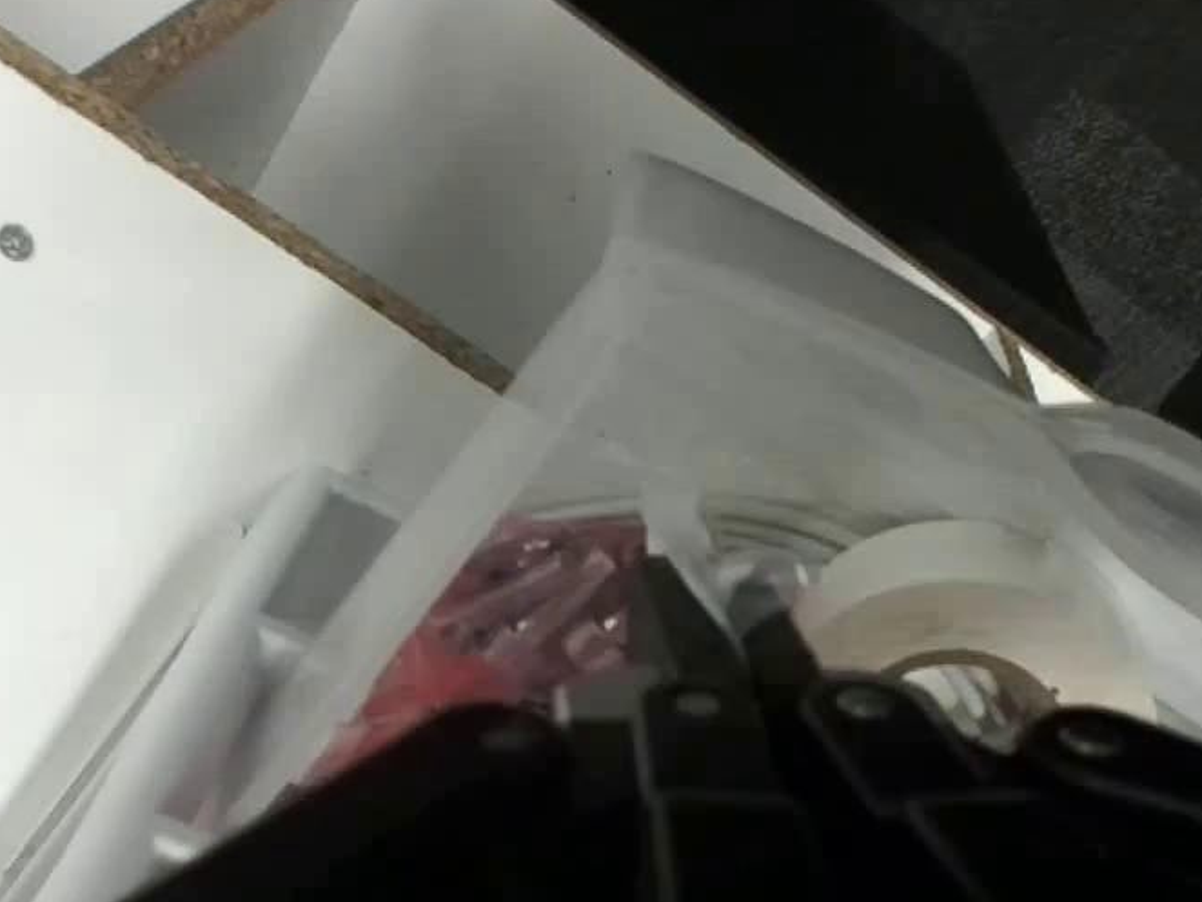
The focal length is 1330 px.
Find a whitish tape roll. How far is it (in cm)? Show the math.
Position in the image: (948, 594)
Endpoints: (973, 667), (1002, 526)
Size in pixels = √((1002 - 973)² + (667 - 526)²) = 144 px
Real size ≈ 2.0 cm
Depth = focal length · real size / size in pixels = 1330 · 2.0 / 144 = 18.5 cm
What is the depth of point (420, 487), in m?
0.294
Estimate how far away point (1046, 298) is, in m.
0.579
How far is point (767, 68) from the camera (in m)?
0.608
